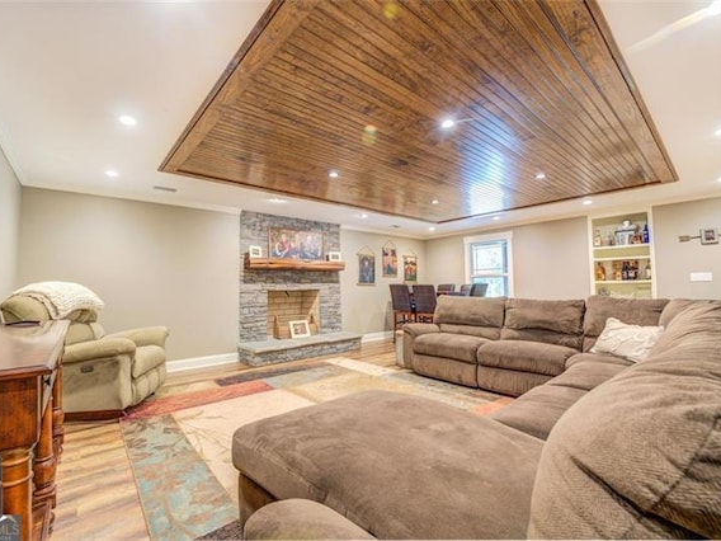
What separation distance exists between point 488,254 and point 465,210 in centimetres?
209

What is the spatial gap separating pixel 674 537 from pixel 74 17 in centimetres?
245

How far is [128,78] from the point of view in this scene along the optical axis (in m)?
1.93

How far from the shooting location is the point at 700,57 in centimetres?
197

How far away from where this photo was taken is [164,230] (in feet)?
14.5

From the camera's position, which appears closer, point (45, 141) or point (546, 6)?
point (546, 6)

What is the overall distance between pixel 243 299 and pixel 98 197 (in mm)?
2220

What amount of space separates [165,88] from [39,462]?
2.08 meters

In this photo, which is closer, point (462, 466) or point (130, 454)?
point (462, 466)

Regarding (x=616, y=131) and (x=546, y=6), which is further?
(x=616, y=131)

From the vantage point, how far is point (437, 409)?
1.52 m

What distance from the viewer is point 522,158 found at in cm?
336

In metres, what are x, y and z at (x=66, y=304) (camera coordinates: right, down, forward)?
(-2.45, 0.28, 2.74)

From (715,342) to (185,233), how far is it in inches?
198

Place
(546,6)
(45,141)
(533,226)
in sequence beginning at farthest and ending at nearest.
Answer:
(533,226)
(45,141)
(546,6)

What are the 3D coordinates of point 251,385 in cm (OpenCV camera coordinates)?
(-120, 127, 371)

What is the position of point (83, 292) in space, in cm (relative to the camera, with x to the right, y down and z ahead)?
(-250, 20, 298)

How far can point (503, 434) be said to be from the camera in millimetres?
1282

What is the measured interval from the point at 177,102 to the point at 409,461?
2464 millimetres

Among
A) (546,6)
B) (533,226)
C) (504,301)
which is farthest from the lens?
(533,226)

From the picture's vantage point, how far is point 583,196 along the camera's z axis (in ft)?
16.0

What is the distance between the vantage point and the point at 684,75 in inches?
84.2

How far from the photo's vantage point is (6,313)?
233cm
